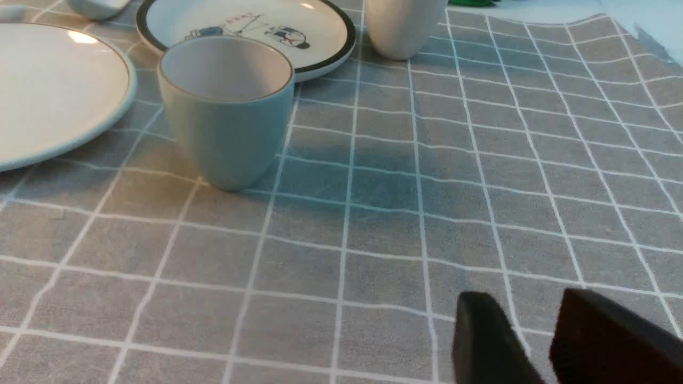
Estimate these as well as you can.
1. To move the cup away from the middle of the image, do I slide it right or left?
left
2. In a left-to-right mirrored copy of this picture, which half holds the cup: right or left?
right
